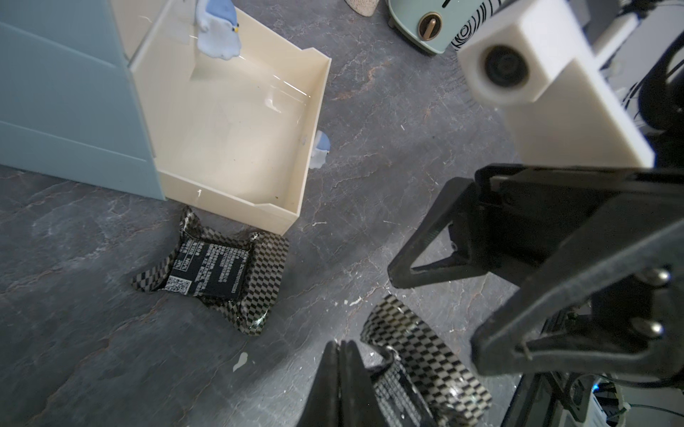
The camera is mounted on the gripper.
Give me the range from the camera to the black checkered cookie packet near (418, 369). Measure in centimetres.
10
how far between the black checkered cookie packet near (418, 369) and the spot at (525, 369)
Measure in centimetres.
4
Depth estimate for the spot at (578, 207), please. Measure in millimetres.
106
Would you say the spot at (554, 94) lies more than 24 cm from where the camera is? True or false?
False.
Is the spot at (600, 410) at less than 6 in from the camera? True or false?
False.
